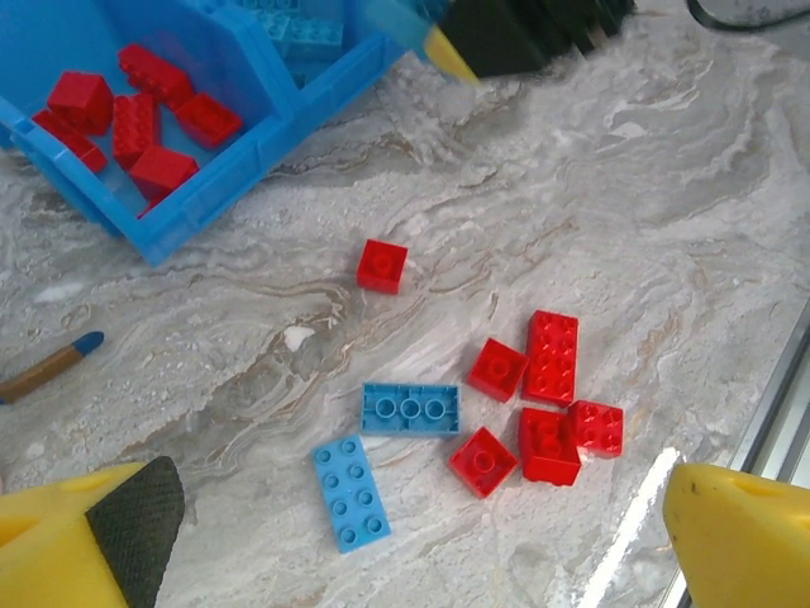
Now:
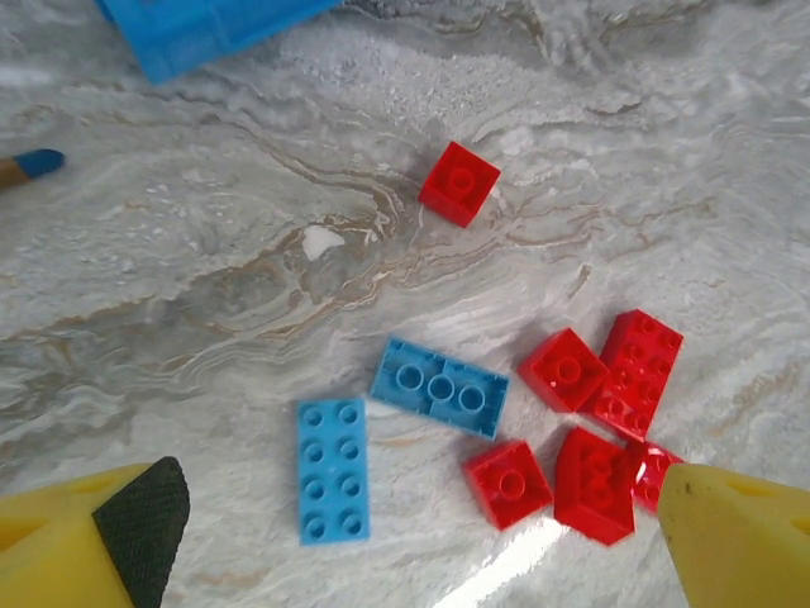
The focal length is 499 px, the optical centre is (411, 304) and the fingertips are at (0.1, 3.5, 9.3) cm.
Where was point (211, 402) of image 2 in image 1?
[249, 473]
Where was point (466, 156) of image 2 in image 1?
[380, 246]
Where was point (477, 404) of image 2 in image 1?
[440, 412]
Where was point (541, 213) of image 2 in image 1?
[449, 267]
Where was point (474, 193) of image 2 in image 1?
[393, 269]
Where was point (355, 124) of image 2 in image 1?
[299, 250]
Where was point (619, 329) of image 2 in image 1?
[531, 329]
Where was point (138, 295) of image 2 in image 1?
[177, 414]
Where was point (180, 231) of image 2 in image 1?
[196, 360]
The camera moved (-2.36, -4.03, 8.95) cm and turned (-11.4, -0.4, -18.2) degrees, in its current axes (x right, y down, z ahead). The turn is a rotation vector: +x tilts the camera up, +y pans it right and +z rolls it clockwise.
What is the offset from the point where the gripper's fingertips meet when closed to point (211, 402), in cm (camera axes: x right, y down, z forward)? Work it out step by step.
Same point in image 1: (249, 473)
Lens distortion: small
Without the rotation = (249, 473) rotated by (11.4, 0.4, 18.2) degrees = (231, 314)
Disparity in y = 314 − 402 = -88 px
Pixels from centre = 314 − 304 = 10 px
Depth = (focal length × move down − pixels from centre × move ahead) / disparity = (499 × (-4.03) − 10 × 8.95) / (-88) = (-2010.97 − 89.5) / (-88) = -2100.47 / (-88) = 23.9 cm
Right of the camera = (x − centre x) × depth / focal length = (211 − 411) × 23.9 / 499 = -9.6 cm
Down from the camera = (y − centre y) × depth / focal length = (402 − 304) × 23.9 / 499 = 4.7 cm
Offset = (right, down, depth) − fingertips = (-9.6, 4.7, 23.9) − (0.1, 3.5, 9.3) = (-9.7, 1.2, 14.6) cm
If I closed now, would that point be between the fingertips? no
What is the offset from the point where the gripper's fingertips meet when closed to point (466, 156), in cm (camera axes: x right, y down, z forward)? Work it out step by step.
Same point in image 1: (380, 246)
Lens distortion: small
Without the rotation = (380, 246) rotated by (11.4, 0.4, 18.2) degrees = (419, 137)
Disparity in x = 419 − 466 = -47 px
Pixels from centre = 419 − 411 = 8 px
Depth = (focal length × move right − pixels from centre × move ahead) / disparity = (499 × (-2.36) − 8 × 8.95) / (-47) = (-1177.64 − 71.6) / (-47) = -1249.24 / (-47) = 26.6 cm
Right of the camera = (x − centre x) × depth / focal length = (466 − 411) × 26.6 / 499 = 2.9 cm
Down from the camera = (y − centre y) × depth / focal length = (156 − 304) × 26.6 / 499 = -7.9 cm
Offset = (right, down, depth) − fingertips = (2.9, -7.9, 26.6) − (0.1, 3.5, 9.3) = (2.8, -11.4, 17.3) cm
If I closed now, would that point be between the fingertips? no
